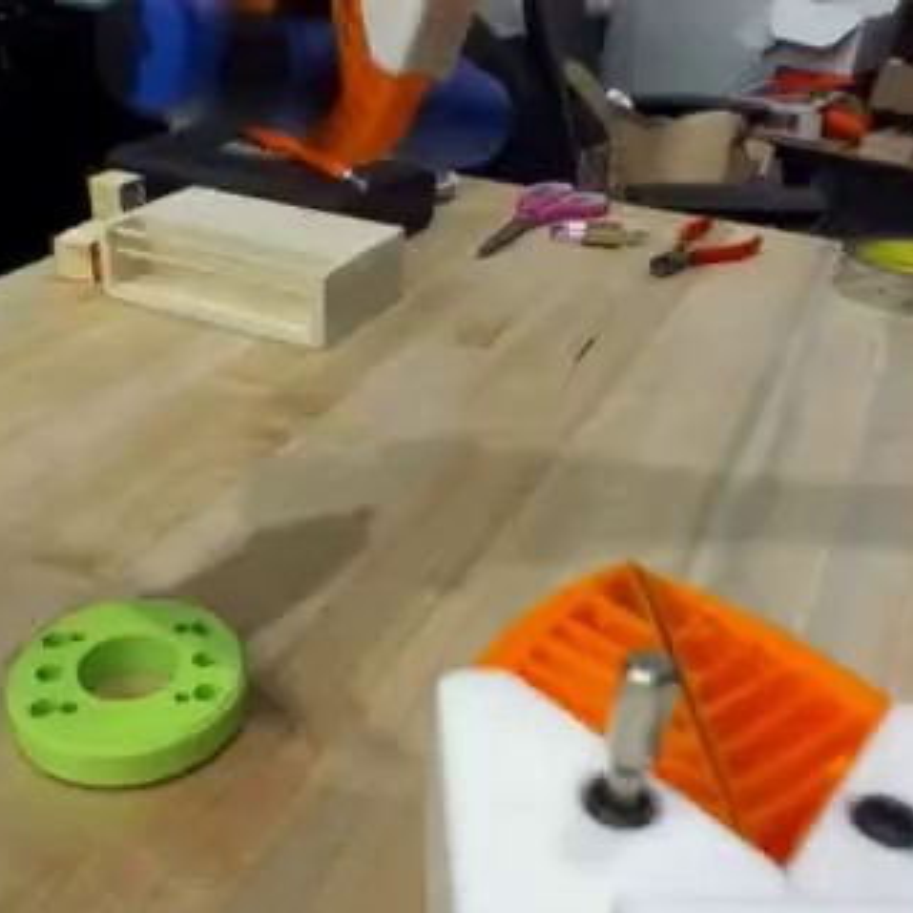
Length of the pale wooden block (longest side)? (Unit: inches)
8.4
